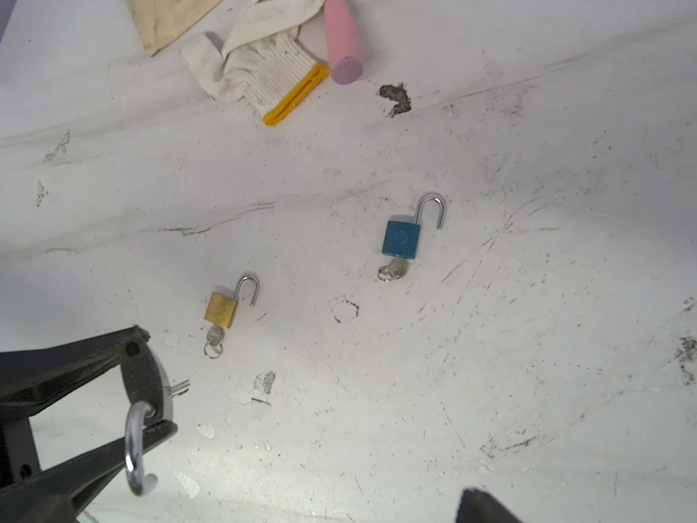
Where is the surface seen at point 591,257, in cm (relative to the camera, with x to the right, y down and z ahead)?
(15.9, -0.2, 33.0)

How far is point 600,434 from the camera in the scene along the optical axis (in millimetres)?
311

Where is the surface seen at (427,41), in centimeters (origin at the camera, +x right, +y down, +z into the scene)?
(6.0, -16.9, 37.7)

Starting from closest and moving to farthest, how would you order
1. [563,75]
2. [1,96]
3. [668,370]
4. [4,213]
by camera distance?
[668,370] → [563,75] → [4,213] → [1,96]

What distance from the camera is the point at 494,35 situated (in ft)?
1.21

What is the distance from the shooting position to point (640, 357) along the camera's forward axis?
12.43 inches

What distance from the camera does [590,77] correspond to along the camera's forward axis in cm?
35.0

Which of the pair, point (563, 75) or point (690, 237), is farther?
point (563, 75)

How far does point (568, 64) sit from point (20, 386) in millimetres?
393

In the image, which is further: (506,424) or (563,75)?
(563,75)

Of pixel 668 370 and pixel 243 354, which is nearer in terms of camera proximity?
pixel 668 370

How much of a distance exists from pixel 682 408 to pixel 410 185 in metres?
0.21

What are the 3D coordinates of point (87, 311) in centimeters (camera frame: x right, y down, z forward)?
(-26.9, 4.8, 39.5)

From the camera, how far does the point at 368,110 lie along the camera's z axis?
0.38 m

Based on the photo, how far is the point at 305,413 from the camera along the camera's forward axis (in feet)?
1.12

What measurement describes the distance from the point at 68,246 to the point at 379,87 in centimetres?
34.9

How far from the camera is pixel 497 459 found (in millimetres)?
317

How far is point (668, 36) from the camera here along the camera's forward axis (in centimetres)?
34.6

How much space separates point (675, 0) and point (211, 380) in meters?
0.43

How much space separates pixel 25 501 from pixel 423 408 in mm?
263

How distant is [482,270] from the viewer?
0.34 metres

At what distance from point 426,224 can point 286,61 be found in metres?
0.19

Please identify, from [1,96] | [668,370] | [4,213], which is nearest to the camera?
[668,370]
